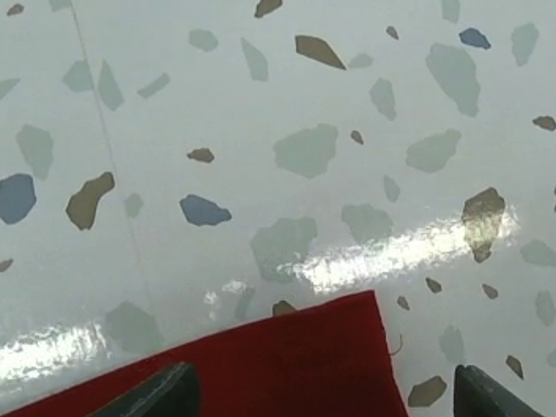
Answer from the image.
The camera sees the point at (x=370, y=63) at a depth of 210mm.
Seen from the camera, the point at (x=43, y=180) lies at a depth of 202mm.
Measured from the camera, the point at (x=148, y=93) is 207mm away.
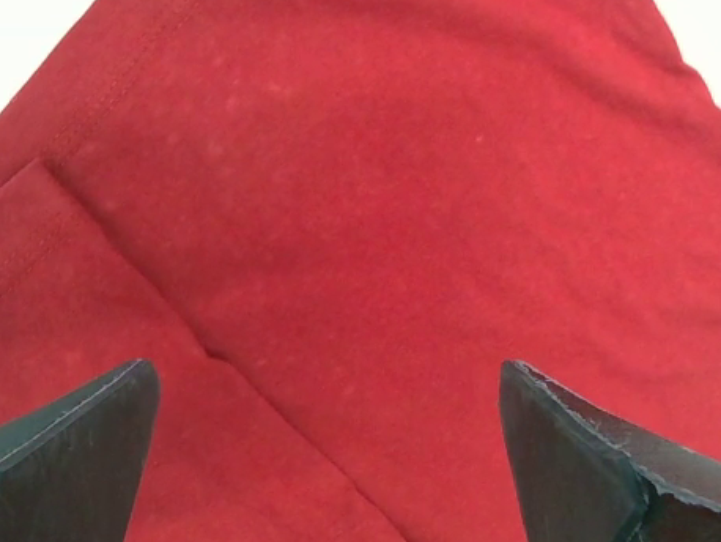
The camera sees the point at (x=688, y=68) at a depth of 291mm.
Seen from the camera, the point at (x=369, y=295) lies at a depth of 249mm.
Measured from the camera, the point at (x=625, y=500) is 81mm away.
